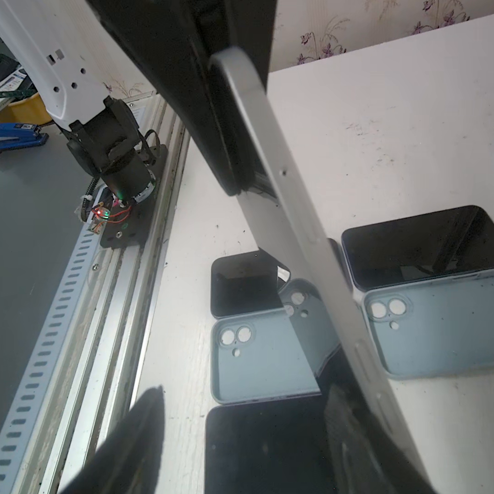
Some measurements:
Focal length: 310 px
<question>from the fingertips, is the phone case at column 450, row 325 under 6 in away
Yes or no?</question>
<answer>No.</answer>
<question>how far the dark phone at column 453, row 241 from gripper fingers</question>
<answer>0.305 m.</answer>
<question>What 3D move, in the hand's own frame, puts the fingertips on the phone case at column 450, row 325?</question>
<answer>Right: 0.183 m / down: 0.107 m / forward: 0.142 m.</answer>
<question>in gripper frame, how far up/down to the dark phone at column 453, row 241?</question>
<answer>Down: 0.065 m.</answer>
